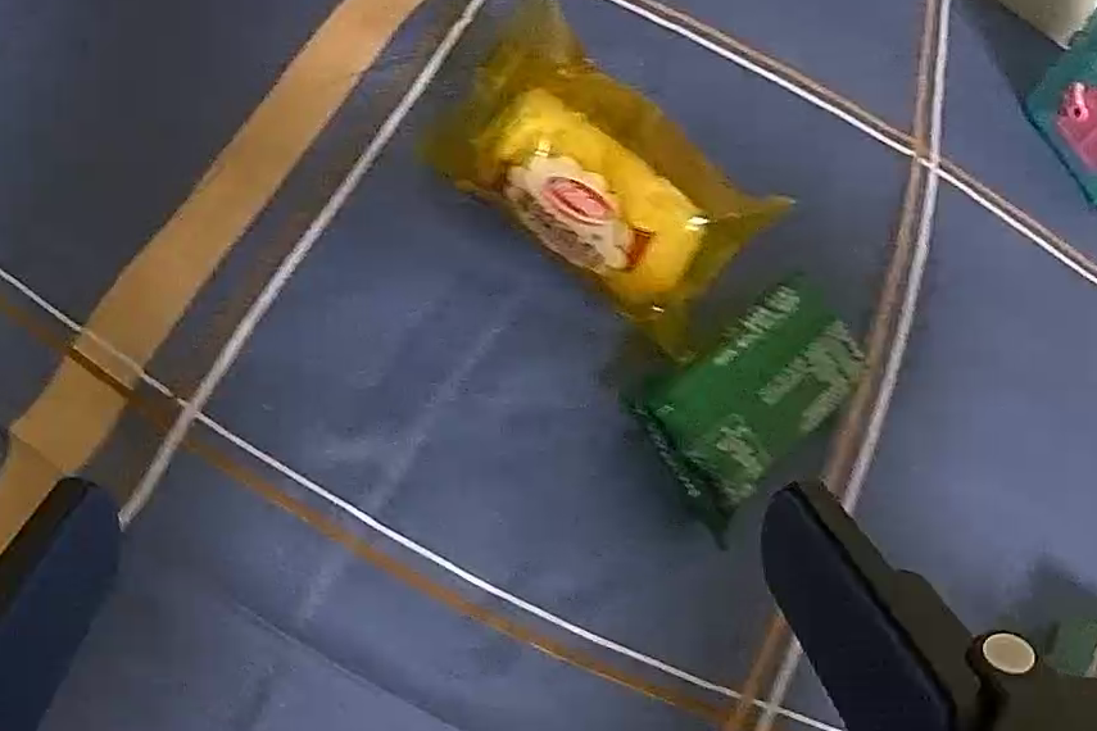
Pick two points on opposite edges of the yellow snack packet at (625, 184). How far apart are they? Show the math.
Actual size ≈ 9.7 cm
Edges: (479, 70), (725, 263)
Size in pixels = √((725 − 479)² + (263 − 70)²) = 313 px
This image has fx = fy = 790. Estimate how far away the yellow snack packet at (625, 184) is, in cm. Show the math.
Depth = focal length × actual size / size in pixels = 790 × 9.7 / 313 = 24.5 cm
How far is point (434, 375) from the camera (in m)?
0.24
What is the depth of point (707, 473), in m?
0.21
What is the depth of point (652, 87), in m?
0.29
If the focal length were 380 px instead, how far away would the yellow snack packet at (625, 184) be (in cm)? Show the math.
Depth = focal length × actual size / size in pixels = 380 × 9.7 / 313 = 11.8 cm
